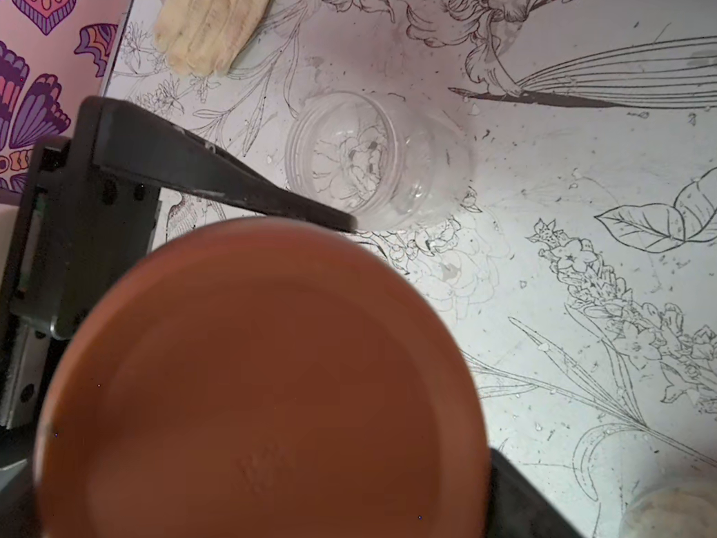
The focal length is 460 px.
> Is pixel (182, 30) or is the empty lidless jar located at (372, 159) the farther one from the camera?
pixel (182, 30)
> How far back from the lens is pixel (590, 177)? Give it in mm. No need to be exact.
308 millimetres
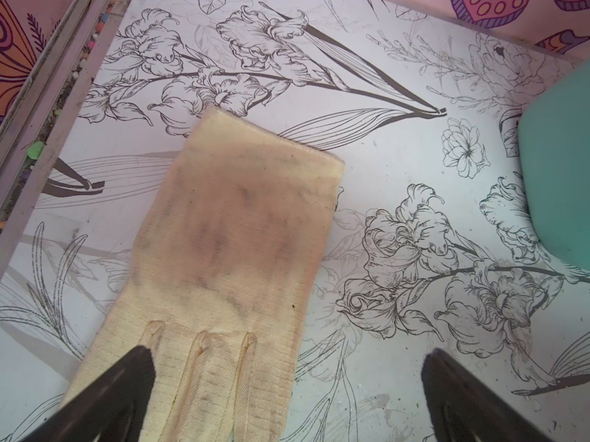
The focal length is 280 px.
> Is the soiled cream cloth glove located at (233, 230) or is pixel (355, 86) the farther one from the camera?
pixel (355, 86)
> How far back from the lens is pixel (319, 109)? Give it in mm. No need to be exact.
267 millimetres
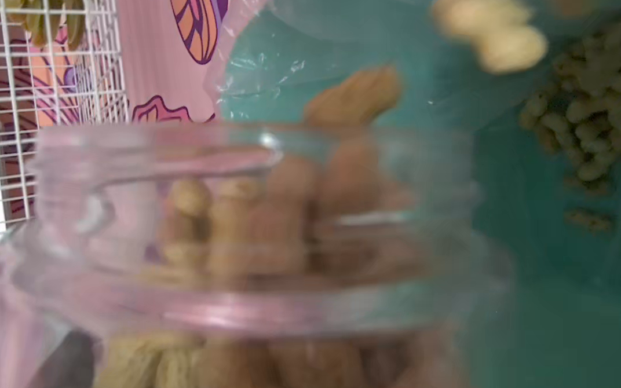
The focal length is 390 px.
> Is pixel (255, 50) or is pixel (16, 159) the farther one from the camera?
pixel (16, 159)
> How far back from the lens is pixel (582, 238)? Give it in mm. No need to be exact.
301 millimetres
